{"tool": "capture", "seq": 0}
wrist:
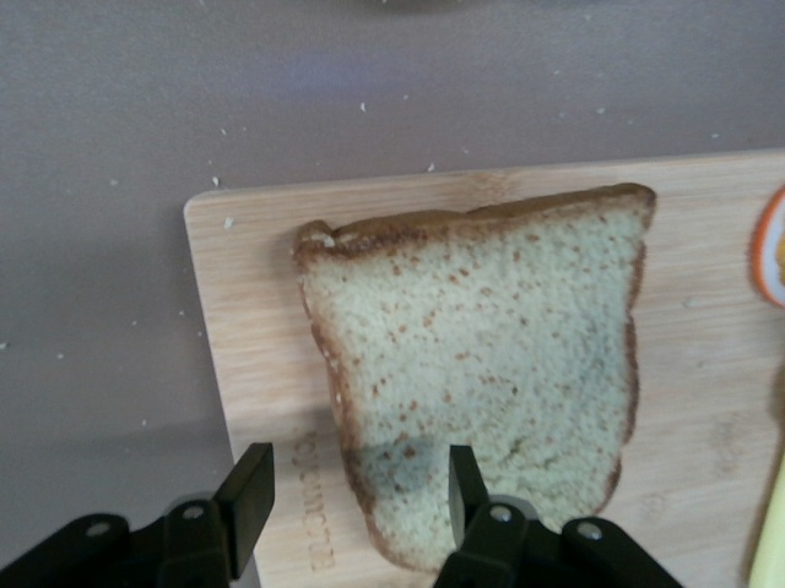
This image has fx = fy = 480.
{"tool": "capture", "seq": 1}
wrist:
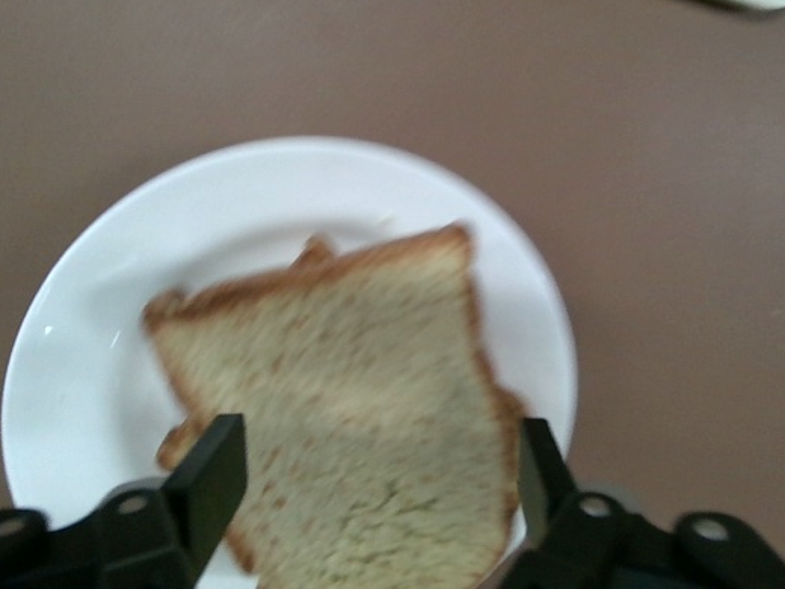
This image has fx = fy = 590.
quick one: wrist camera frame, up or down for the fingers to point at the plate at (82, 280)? up
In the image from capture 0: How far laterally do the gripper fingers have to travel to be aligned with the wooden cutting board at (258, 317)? left by 3.5cm
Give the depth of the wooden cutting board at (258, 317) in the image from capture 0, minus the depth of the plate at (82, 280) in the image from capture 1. -5.9cm
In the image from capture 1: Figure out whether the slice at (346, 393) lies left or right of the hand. left
